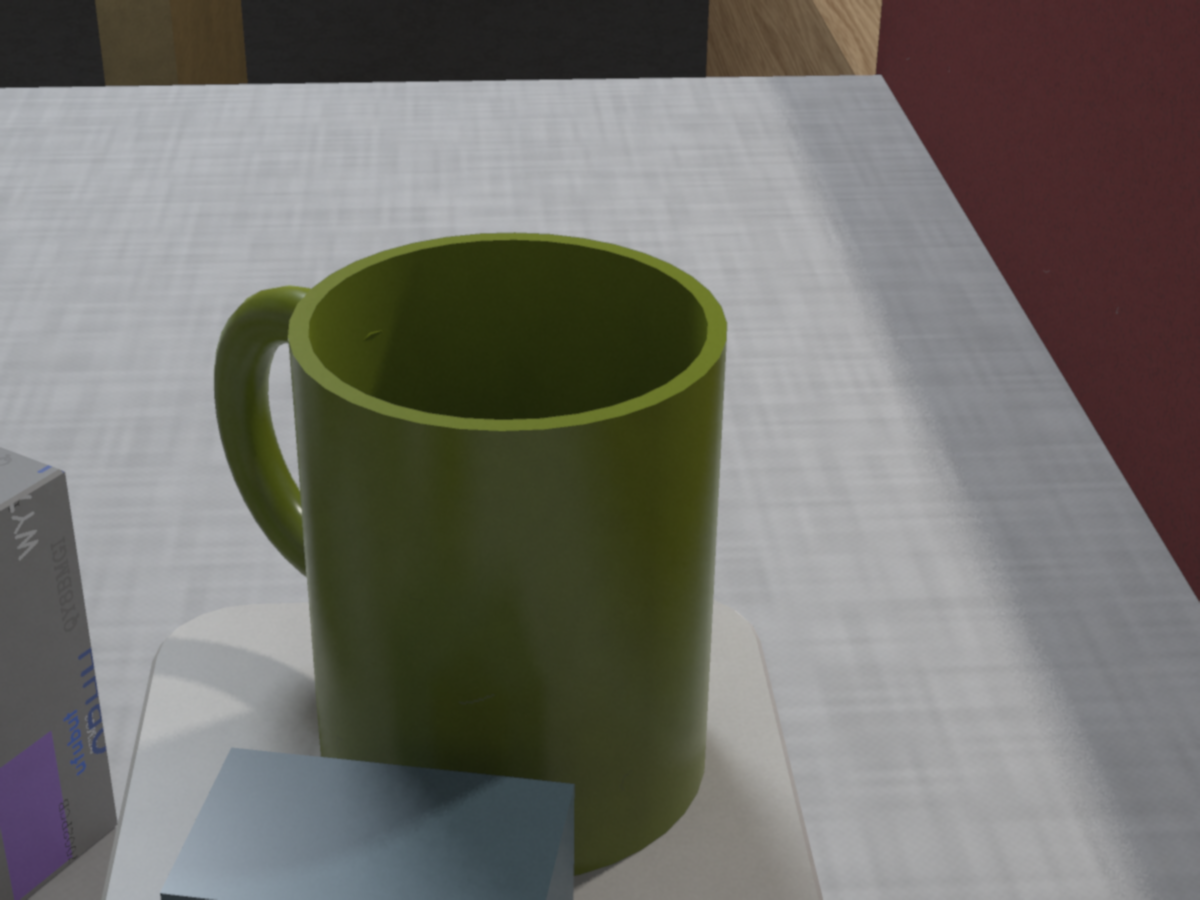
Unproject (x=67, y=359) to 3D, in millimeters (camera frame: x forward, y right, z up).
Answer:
(642, -177, 30)

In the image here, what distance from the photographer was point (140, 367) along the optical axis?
638 mm

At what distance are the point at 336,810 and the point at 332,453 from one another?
0.168 feet

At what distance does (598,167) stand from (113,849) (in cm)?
51.8

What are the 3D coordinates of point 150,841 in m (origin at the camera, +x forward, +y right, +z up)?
(0.315, -0.073, -0.064)

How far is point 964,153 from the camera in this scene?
754 mm

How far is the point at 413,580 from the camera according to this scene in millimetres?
281

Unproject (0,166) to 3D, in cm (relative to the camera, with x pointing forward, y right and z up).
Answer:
(78.6, -24.4, 11.6)

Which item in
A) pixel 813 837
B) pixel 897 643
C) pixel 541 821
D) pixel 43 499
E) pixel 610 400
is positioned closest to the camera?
pixel 541 821

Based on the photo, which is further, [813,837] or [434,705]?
[813,837]

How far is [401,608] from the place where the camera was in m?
0.285

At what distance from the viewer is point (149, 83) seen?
1.642 m

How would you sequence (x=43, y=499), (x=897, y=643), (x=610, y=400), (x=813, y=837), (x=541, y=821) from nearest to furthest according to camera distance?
1. (x=541, y=821)
2. (x=610, y=400)
3. (x=43, y=499)
4. (x=813, y=837)
5. (x=897, y=643)

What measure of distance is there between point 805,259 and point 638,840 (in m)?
0.432

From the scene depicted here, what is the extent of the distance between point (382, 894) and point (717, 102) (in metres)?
0.642

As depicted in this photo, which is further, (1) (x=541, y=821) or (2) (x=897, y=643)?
(2) (x=897, y=643)

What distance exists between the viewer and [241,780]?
0.281 m

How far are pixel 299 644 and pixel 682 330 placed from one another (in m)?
0.103

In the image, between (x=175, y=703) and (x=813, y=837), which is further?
(x=813, y=837)

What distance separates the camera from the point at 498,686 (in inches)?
11.31

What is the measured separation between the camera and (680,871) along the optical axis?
1.017ft

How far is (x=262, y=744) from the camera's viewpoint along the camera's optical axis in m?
0.336

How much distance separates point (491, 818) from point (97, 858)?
0.192m
